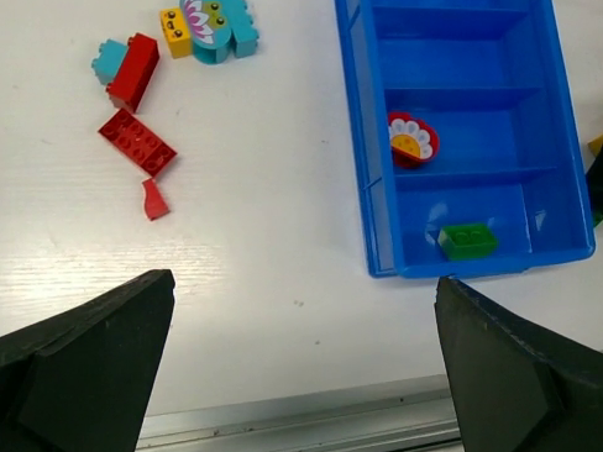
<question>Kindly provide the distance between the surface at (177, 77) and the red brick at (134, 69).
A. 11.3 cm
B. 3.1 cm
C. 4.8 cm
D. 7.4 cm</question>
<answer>C</answer>
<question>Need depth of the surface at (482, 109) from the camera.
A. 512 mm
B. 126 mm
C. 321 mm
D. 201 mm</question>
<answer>A</answer>
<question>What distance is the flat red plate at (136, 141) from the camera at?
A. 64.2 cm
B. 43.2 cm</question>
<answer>B</answer>
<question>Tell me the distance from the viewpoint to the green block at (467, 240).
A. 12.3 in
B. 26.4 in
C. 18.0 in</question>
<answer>C</answer>
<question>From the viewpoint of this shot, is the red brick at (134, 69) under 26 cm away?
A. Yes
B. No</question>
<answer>B</answer>
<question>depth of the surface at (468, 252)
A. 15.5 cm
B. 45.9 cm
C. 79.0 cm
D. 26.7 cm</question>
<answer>B</answer>
